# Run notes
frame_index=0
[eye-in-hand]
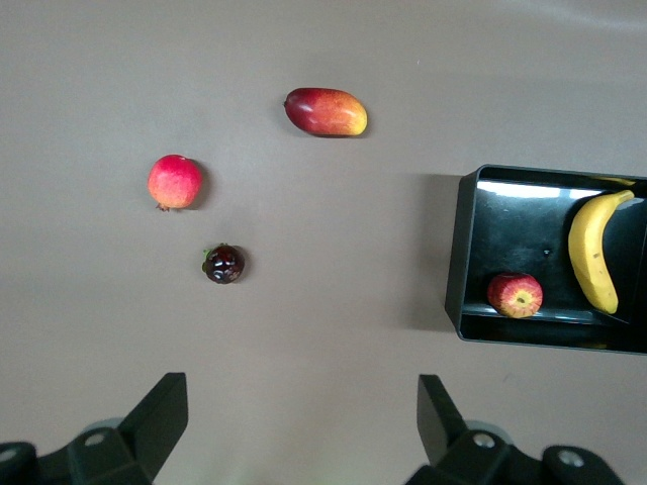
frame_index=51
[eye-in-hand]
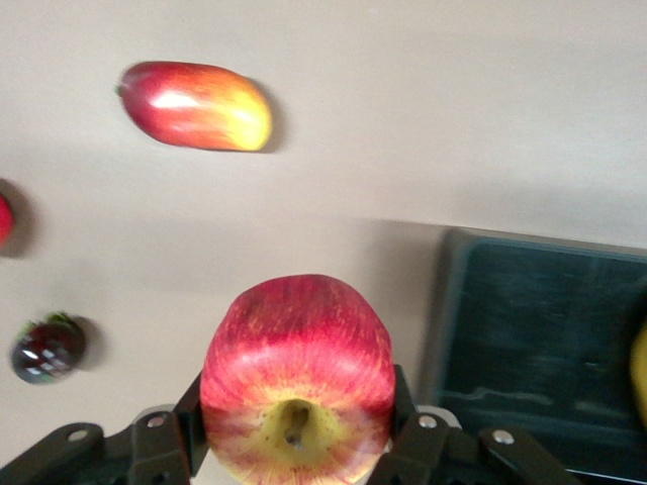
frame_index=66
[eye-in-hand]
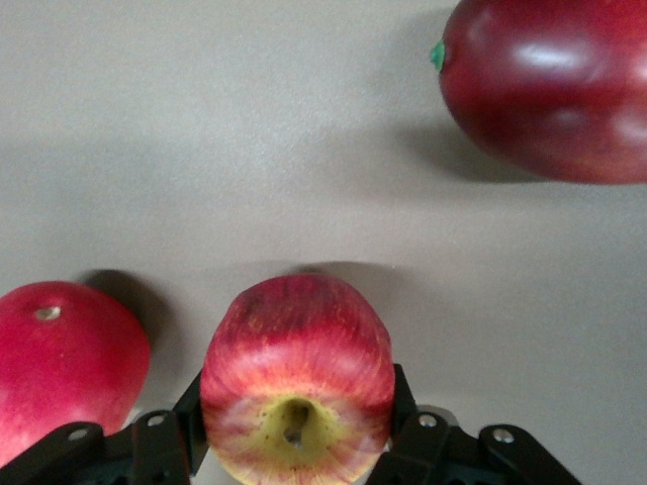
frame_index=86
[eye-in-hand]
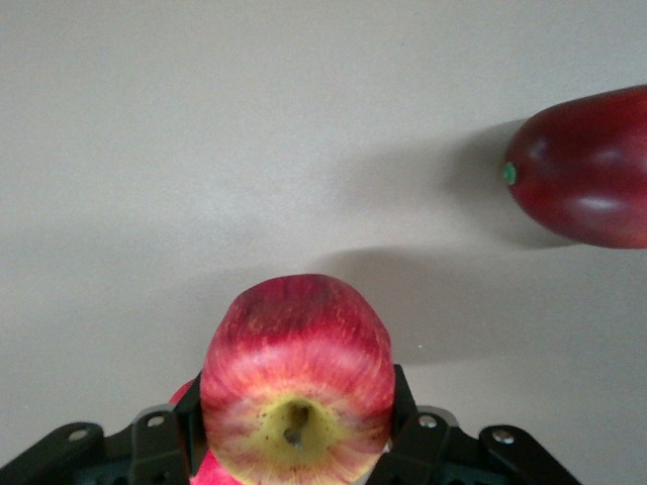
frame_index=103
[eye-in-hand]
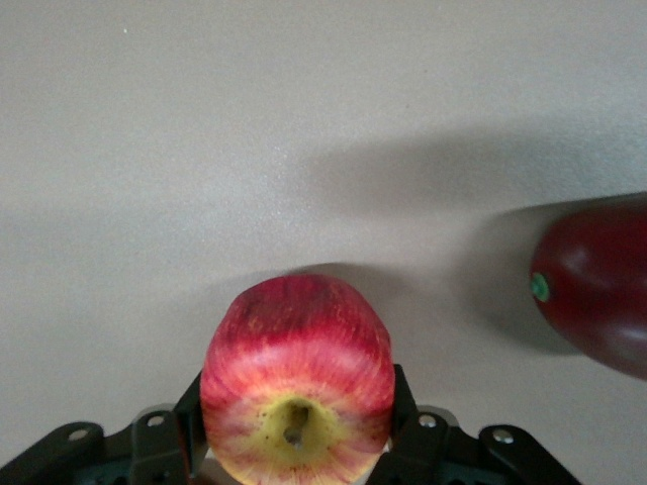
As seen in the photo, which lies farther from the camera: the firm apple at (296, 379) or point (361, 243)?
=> point (361, 243)
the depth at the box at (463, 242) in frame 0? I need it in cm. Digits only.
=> 55.6
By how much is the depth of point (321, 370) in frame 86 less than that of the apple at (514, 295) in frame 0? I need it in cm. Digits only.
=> 45.6
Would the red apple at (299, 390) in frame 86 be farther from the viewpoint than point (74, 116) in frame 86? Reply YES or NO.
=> NO
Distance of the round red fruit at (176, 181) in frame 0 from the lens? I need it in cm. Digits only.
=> 55.8
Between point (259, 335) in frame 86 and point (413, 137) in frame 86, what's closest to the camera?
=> point (259, 335) in frame 86
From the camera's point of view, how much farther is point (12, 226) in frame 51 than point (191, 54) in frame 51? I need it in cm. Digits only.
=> 5.3
